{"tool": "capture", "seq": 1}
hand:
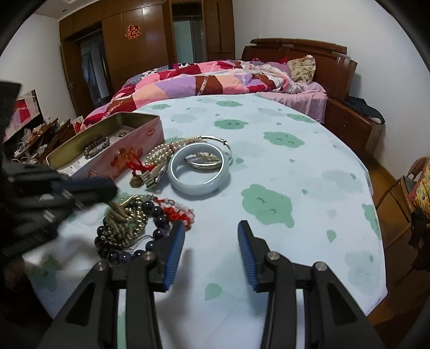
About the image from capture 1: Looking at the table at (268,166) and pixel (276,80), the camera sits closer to the table at (268,166).
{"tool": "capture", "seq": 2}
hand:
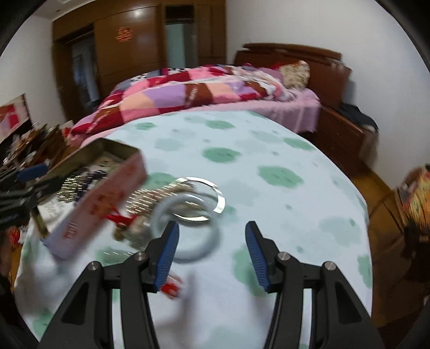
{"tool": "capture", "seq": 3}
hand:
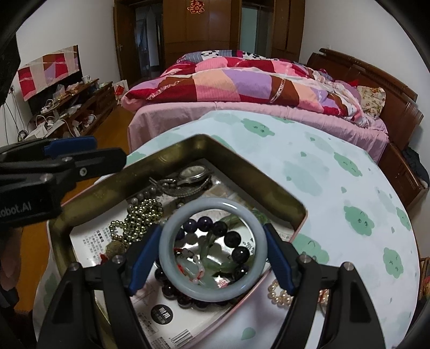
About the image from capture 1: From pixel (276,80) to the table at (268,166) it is 124.3 cm.
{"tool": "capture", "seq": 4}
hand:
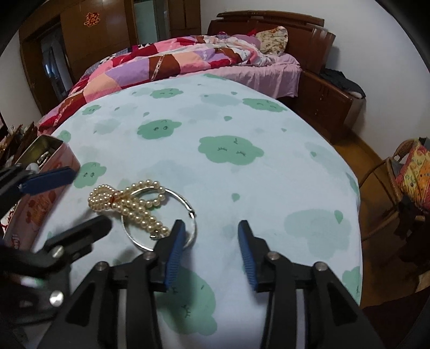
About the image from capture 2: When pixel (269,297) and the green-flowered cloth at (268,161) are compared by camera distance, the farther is the green-flowered cloth at (268,161).
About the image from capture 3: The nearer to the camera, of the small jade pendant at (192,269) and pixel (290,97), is the small jade pendant at (192,269).
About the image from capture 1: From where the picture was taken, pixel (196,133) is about 28.9 cm away.
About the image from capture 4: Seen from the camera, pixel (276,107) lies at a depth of 22.4 cm.
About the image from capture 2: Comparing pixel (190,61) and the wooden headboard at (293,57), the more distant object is pixel (190,61).
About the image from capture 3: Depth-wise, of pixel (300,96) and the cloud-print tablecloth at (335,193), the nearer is the cloud-print tablecloth at (335,193).
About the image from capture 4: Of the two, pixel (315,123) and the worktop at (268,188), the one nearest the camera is the worktop at (268,188).
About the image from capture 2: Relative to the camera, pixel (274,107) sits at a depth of 102.7 cm.
